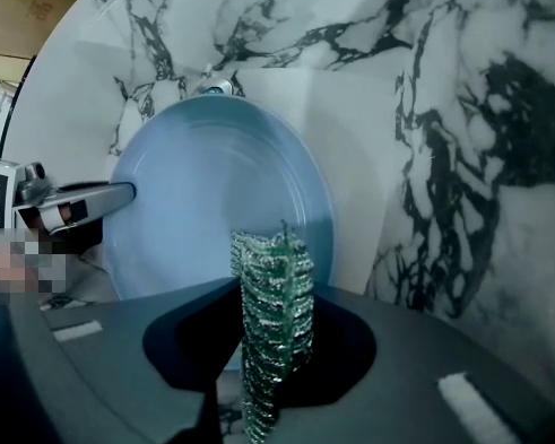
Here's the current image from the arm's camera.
lens-to-spot at column 216, row 208 distance ... 15.1 cm
lens-to-spot at column 276, row 156 distance ... 12.9 cm
lens-to-spot at column 418, row 186 distance ... 8.3 cm
lens-to-spot at column 174, row 111 distance ... 12.7 cm
lens-to-spot at column 155, row 283 distance ... 16.4 cm
lens-to-spot at column 400, row 64 distance ... 9.0 cm
